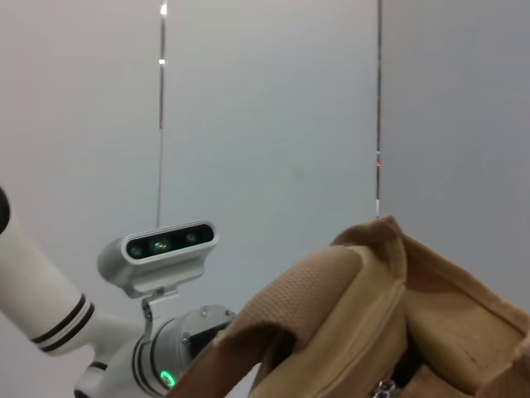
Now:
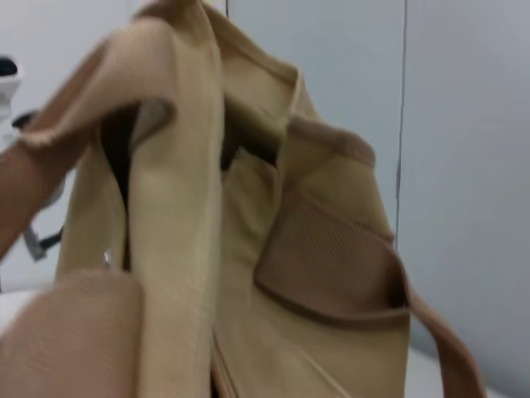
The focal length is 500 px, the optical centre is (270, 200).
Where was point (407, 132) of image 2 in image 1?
out of view
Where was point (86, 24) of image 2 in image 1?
[252, 170]
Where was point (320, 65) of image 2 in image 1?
[485, 211]
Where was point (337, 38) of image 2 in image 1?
[504, 185]
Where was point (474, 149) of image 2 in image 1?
out of view
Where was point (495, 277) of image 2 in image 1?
out of view
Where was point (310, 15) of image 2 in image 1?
[472, 162]
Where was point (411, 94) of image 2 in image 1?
out of view
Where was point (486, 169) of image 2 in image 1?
out of view
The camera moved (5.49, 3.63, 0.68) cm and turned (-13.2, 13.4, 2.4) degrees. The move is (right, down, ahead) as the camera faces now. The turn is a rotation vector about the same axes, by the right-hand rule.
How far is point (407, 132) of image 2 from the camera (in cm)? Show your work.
Same point in image 1: out of view, so can't triangulate
Depth by eye ≈ 64.6 cm
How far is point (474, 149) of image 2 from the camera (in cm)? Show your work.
Same point in image 1: out of view, so can't triangulate
Depth by eye ≈ 57.6 cm
